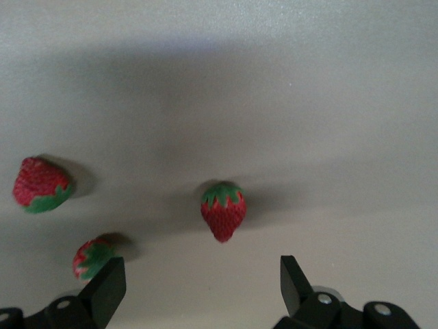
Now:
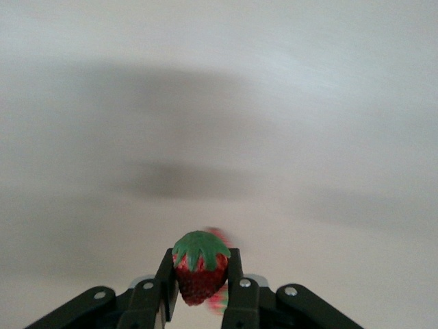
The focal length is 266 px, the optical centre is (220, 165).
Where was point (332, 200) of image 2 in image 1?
[192, 50]
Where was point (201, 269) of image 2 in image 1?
moved
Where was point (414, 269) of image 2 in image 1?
[376, 139]
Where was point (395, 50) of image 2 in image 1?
out of view
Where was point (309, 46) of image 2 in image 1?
out of view
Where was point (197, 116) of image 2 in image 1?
out of view
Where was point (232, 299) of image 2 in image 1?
on the gripper
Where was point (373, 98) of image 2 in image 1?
out of view
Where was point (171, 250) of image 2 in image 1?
on the gripper
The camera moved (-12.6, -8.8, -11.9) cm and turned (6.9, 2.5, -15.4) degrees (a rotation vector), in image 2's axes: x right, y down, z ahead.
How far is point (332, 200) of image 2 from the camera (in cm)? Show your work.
Same point in image 1: (192, 50)
Lens distortion: small
Without the rotation = (192, 50) rotated by (-6.9, -2.5, 15.4) degrees = (208, 81)
Shift in x = 208 - 332 = -124 px
Pixels from centre = 208 - 220 = -12 px
Depth = (focal length × move right - pixels from centre × move ahead) / shift = (266 × (-12.6) - (-12) × (-11.9)) / (-124) = (-3351.6 - 142.8) / (-124) = -3494.4 / (-124) = 28.2 cm
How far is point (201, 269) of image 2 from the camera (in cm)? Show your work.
Same point in image 1: it moved, so can't triangulate
Estimated depth ≈ 13.3 cm
